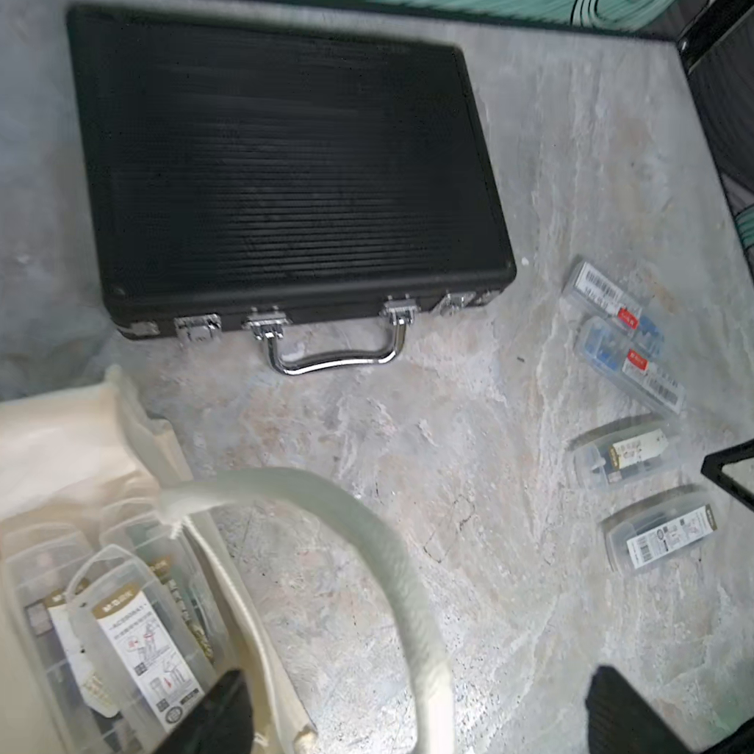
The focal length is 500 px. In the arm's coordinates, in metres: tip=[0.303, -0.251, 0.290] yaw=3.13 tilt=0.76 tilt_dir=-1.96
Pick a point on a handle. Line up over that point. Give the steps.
Handle: at (422, 625)
Going straight down, the gripper lands at: (289, 568)
Error right in the image ≈ 0.012 m
Error up in the image ≈ 0.004 m
Image right, in the arm's axes = (cos(yaw), sin(yaw)) = (cos(3.13), sin(3.13)) = (-1.000, 0.012)
Image up, in the arm's axes = (-sin(yaw), cos(yaw)) = (-0.012, -1.000)
Move = error right × image right + error up × image up = 0.012 × (-1.000, 0.012) + 0.004 × (-0.012, -1.000) = (-0.012, -0.004) m
Target = tip + move = (0.303, -0.251) + (-0.012, -0.004) = (0.291, -0.255) m
Distance to move = √((-0.012)² + (-0.004)²) = 0.013 m
Lined up to begin with (within 0.02 m)? 0.013 < 0.02, so yes
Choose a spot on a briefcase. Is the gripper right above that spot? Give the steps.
Briefcase: at (289, 167)
Going straight down, the gripper lands at: (289, 568)
Error right in the image ≈ -0.020 m
Error up in the image ≈ 0.266 m
Image right, in the arm's axes = (cos(yaw), sin(yaw)) = (cos(3.13), sin(3.13)) = (-1.000, 0.012)
Image up, in the arm's axes = (-sin(yaw), cos(yaw)) = (-0.012, -1.000)
Move = error right × image right + error up × image up = -0.020 × (-1.000, 0.012) + 0.266 × (-0.012, -1.000) = (0.017, -0.266) m
Target = tip + move = (0.303, -0.251) + (0.017, -0.266) = (0.320, -0.517) m
Distance to move = √(0.017² + (-0.266)²) = 0.267 m
Lined up (within 0.02 m)? 0.267 ≥ 0.02, so no
